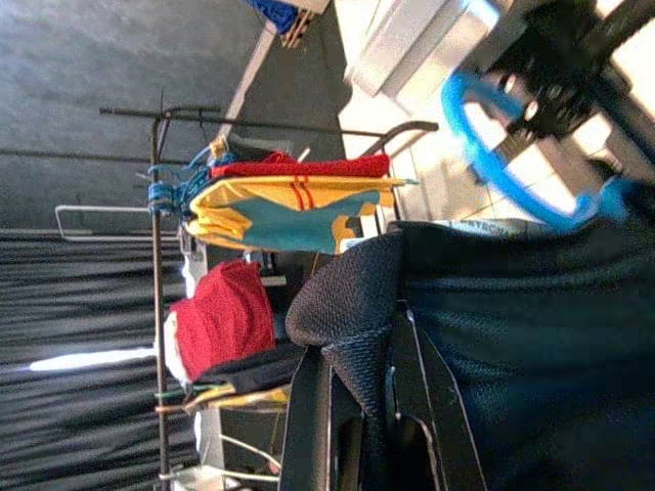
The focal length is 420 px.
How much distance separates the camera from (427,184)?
4.174 feet

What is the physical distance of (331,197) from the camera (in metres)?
1.00

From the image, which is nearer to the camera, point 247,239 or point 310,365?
point 310,365

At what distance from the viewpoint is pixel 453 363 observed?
0.10 m

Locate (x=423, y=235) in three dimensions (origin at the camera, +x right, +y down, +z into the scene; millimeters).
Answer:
(24, -2, 106)

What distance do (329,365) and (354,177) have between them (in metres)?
0.95

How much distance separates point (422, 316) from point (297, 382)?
37mm

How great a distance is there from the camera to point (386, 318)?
0.09 metres

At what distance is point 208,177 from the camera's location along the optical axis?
3.121ft

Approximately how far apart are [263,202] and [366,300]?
0.96 metres

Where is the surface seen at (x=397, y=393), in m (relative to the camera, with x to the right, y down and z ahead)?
(0.012, 0.027, 0.074)

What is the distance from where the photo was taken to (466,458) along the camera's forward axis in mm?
65

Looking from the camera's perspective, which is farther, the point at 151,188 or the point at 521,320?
the point at 151,188

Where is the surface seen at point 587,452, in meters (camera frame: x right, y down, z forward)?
(0.062, 0.050, 0.097)

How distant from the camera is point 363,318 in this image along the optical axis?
0.08m

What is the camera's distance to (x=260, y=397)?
2.673 feet

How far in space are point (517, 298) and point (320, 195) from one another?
897 mm

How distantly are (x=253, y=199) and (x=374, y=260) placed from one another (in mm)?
942

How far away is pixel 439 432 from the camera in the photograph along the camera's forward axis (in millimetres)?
68
